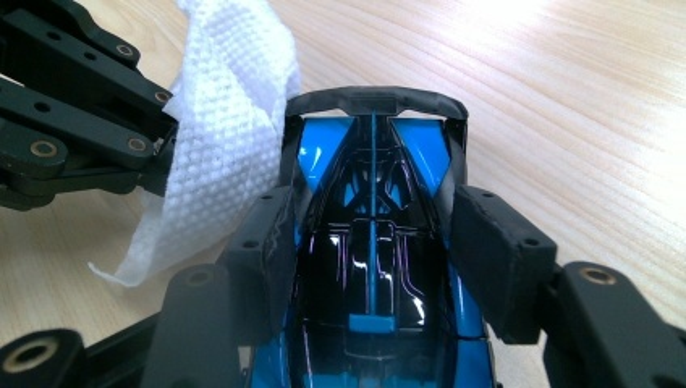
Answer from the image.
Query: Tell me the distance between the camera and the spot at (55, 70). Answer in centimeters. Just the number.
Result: 10.7
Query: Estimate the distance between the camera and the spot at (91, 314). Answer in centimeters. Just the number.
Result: 12.7
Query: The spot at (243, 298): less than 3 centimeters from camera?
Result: No
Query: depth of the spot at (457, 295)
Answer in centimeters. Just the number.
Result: 8.3
